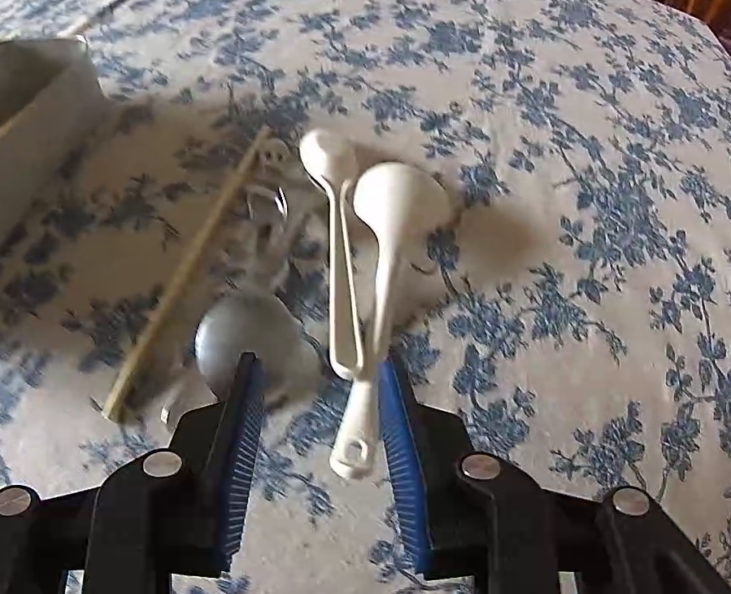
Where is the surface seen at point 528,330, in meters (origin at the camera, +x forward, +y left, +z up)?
(0.228, -0.077, -0.017)

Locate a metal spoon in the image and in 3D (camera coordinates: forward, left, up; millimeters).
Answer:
(225,332), at (201, 57, -15)

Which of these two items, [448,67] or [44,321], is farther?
[448,67]

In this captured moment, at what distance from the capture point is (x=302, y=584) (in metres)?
0.162

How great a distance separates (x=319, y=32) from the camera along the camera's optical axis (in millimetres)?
371

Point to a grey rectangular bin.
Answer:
(29,88)

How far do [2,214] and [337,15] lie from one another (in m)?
0.320

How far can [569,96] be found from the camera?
0.343 m

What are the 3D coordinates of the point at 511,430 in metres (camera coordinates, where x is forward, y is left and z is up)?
(0.201, -0.062, -0.057)

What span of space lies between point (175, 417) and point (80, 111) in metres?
0.212

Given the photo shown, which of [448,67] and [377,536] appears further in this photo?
[448,67]

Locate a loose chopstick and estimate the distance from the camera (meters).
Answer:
[192, 251], 0.239 meters

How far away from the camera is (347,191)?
0.245 meters

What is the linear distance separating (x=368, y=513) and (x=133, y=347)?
0.125m

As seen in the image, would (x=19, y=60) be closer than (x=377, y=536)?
No

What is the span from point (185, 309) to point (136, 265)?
40mm

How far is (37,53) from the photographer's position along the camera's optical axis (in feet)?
0.909

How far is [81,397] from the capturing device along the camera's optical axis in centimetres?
19.2

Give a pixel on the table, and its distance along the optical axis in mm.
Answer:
(568, 155), 301 mm

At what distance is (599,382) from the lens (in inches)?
8.46

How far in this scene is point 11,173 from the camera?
22.2 centimetres
